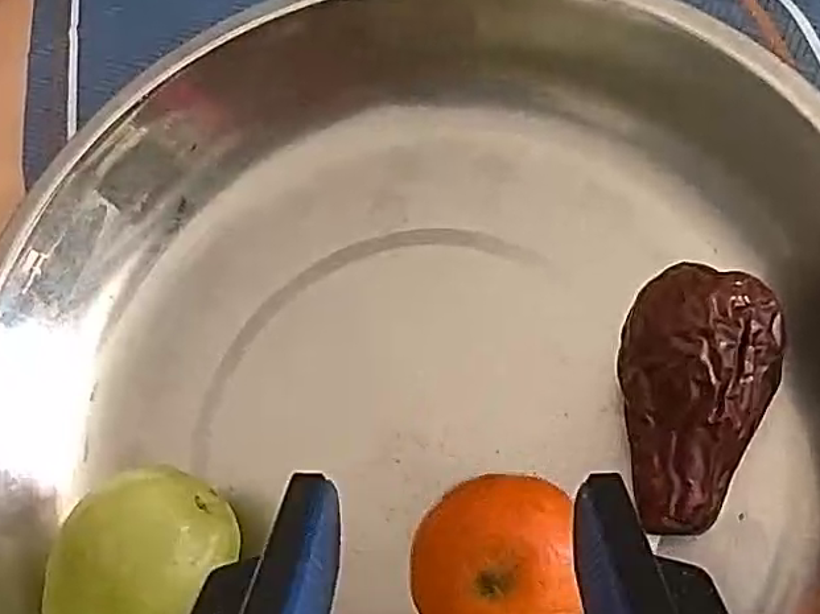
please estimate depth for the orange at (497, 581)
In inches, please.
about 5.4 inches
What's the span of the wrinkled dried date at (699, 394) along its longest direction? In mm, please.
about 53 millimeters
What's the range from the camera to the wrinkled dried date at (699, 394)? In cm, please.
about 14.5 centimeters
